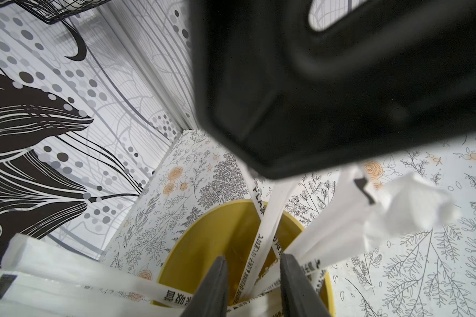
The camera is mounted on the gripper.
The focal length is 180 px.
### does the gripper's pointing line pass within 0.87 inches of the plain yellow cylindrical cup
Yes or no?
No

